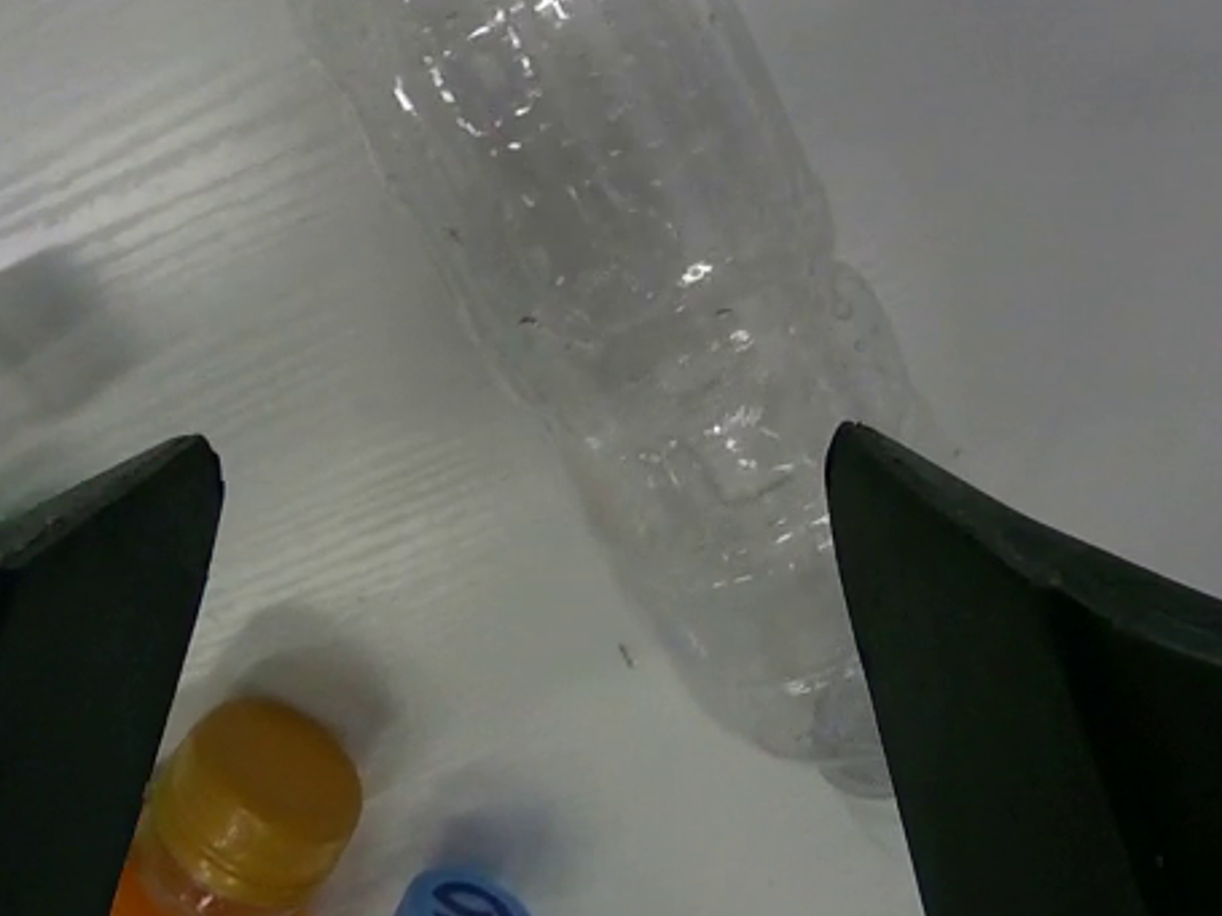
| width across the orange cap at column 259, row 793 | 3.9 cm |
